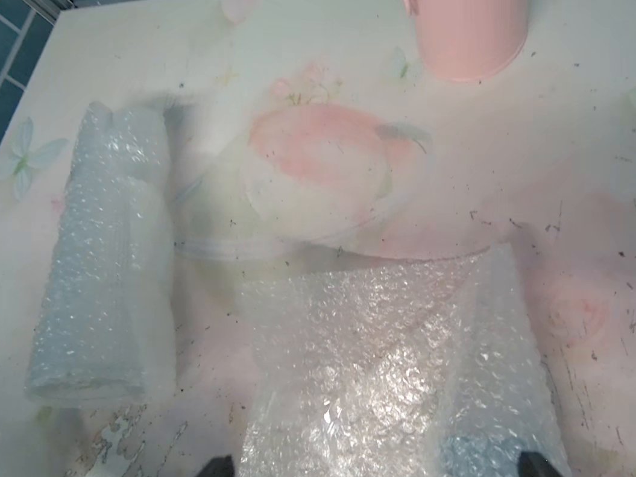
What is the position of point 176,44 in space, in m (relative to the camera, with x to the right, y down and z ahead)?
(-0.165, -0.217, 0.509)

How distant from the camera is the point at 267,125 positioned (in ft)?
1.342

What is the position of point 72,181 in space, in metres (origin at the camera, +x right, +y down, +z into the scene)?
(-0.202, -0.044, 0.364)

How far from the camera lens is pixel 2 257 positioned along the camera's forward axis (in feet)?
1.659

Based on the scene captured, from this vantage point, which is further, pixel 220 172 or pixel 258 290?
pixel 220 172

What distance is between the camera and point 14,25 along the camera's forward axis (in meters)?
0.636

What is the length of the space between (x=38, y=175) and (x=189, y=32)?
0.794ft

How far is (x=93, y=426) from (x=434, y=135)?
37.4cm

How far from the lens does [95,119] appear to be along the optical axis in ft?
1.273

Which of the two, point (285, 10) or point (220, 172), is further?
point (285, 10)

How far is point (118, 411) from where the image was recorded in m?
0.372

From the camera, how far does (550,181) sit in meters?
0.282

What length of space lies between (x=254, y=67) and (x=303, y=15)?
75 mm

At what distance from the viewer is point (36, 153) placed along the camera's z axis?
0.546 m

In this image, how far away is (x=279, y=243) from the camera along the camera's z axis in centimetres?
35.9

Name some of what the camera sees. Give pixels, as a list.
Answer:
- wrap (345, 366)

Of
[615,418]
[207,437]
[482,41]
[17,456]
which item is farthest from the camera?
[17,456]

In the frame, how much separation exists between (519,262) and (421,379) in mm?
105
